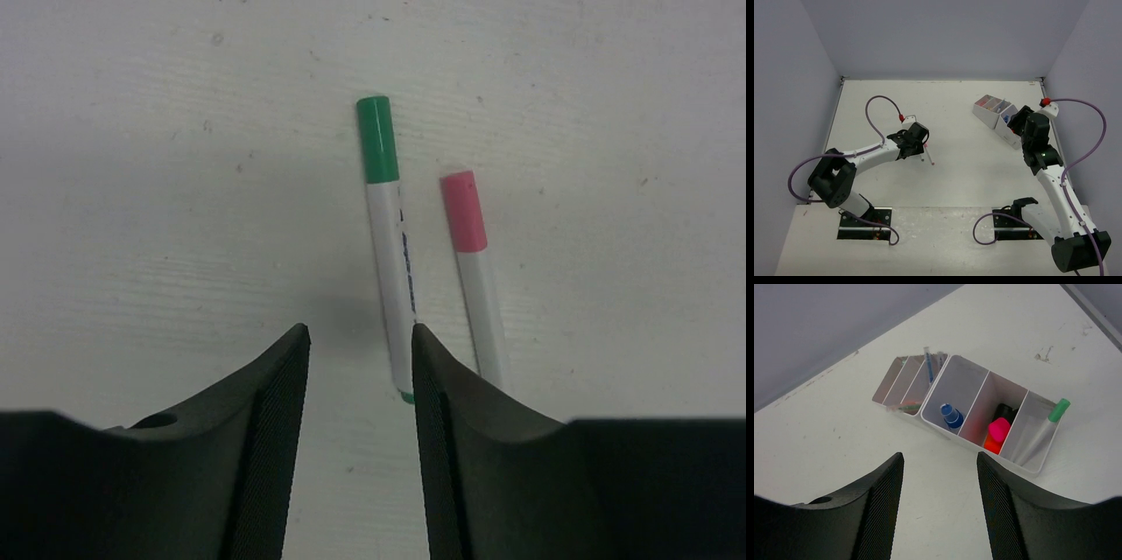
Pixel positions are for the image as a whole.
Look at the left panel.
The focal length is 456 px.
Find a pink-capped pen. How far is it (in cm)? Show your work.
Location: (475, 280)
Opposite edges: (461, 284), (492, 278)
Apparent size = √((492 - 461)² + (284 - 278)²) = 32 px
Real size ≈ 1.3 cm
Depth = focal length × real size / apparent size = 456 × 1.3 / 32 = 18.5 cm
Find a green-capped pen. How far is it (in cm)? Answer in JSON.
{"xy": [392, 269], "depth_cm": 17.7}
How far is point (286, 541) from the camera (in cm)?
21.1
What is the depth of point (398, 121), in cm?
17.3
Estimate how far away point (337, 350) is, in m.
0.192
